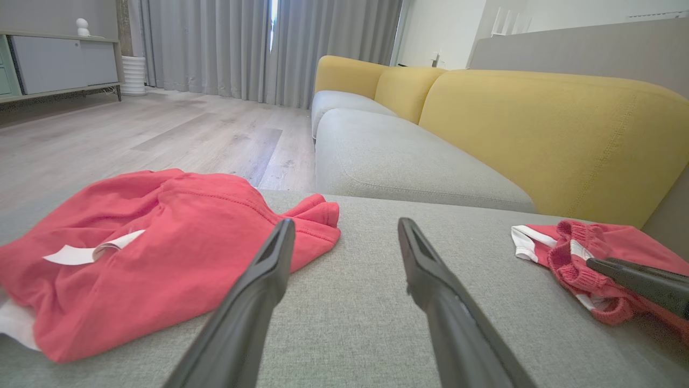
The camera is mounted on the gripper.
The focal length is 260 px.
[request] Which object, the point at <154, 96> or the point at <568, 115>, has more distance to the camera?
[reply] The point at <154, 96>.
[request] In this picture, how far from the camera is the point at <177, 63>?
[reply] ~300.0 centimetres.
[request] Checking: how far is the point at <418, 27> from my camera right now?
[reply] ~250.0 centimetres.
